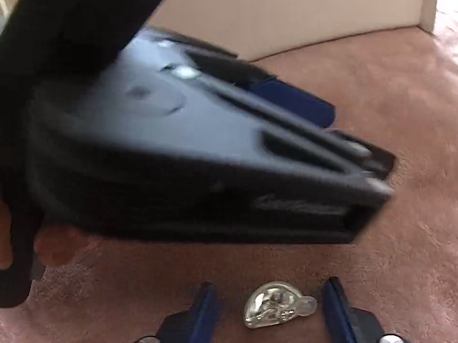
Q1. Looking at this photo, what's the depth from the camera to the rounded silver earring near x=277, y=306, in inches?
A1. 4.5 inches

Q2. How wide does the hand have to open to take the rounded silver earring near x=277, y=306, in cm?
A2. 1.8 centimetres

